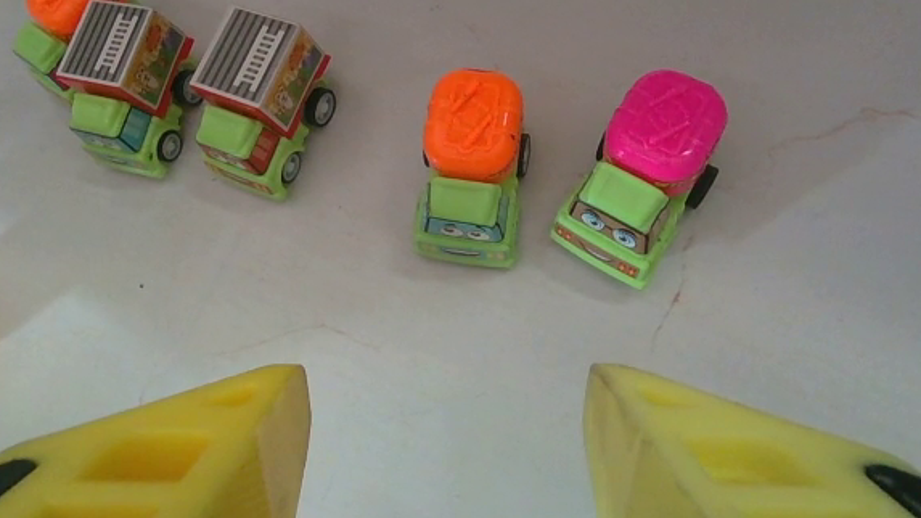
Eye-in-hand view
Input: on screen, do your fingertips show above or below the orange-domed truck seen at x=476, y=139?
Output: below
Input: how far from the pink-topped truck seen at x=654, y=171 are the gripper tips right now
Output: 84 mm
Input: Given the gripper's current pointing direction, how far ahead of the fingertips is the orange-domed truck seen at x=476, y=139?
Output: 80 mm
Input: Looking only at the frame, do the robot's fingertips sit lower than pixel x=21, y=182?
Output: yes
